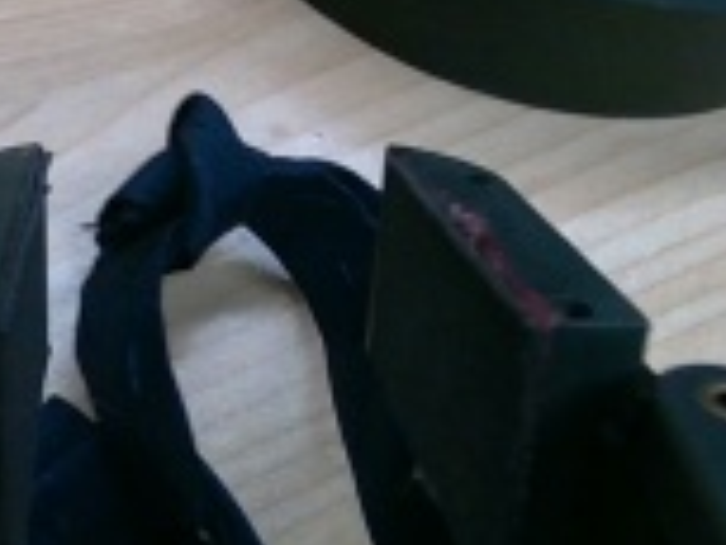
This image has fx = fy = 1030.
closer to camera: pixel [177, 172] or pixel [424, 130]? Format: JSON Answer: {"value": "pixel [177, 172]"}
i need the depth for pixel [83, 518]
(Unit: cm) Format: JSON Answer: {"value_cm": 12.1}
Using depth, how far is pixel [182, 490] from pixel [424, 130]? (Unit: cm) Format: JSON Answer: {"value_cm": 9.0}
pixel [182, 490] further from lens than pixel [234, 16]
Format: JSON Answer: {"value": false}
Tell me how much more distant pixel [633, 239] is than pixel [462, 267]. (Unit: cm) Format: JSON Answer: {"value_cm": 10.1}
